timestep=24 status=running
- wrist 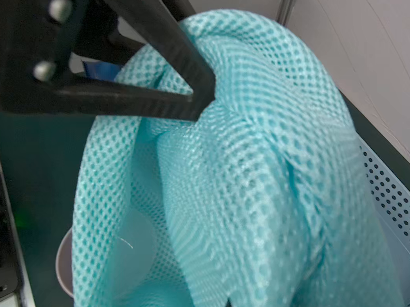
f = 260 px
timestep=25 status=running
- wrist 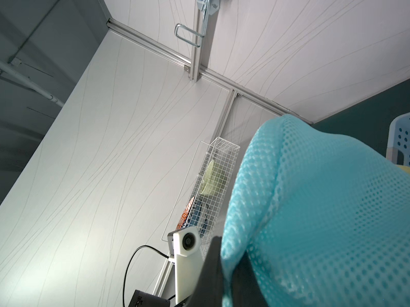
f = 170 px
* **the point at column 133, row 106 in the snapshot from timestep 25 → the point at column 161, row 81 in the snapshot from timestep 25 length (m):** 0.15
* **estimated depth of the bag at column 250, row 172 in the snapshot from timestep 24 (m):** 0.08
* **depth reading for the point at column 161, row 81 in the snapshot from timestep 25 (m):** 0.74
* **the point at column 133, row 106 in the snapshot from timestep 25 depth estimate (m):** 0.70
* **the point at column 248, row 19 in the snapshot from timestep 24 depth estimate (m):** 0.12
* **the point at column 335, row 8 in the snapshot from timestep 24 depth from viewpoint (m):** 0.61
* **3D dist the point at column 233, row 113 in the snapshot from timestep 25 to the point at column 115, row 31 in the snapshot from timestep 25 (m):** 0.57
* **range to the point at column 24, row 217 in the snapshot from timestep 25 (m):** 0.61
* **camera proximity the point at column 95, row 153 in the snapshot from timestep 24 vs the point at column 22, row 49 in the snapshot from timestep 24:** point at column 22, row 49 in the snapshot from timestep 24
